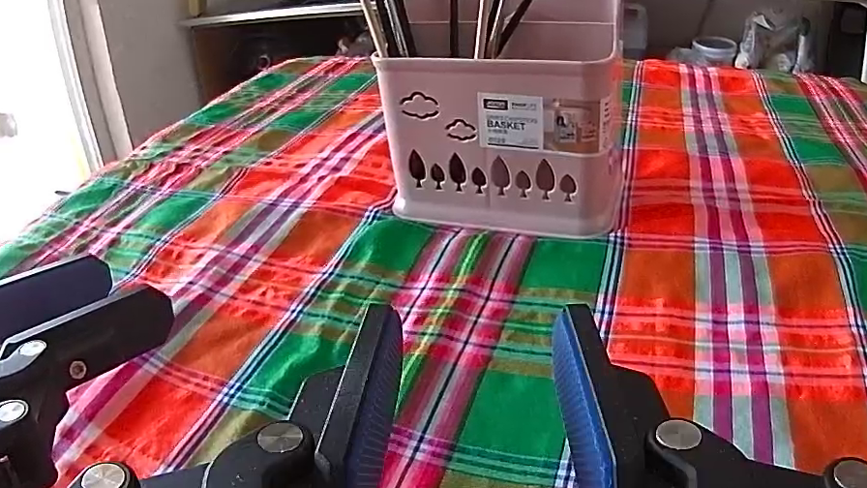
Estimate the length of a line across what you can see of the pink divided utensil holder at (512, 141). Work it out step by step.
Real span ≈ 14.4 cm
Edges: (383, 108), (619, 109)
Span in the image = √((619 − 383)² + (109 − 108)²) = 236 px
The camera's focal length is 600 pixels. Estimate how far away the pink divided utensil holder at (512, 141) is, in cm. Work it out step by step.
Distance = focal length × real span ÷ span in the image = 600 × 14.4 ÷ 236 = 36.6 cm
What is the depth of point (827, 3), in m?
1.423
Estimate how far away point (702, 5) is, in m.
1.537
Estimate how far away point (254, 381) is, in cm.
26.2
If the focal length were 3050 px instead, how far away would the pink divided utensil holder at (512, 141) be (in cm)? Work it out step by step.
Distance = focal length × real span ÷ span in the image = 3050 × 14.4 ÷ 236 = 186.1 cm
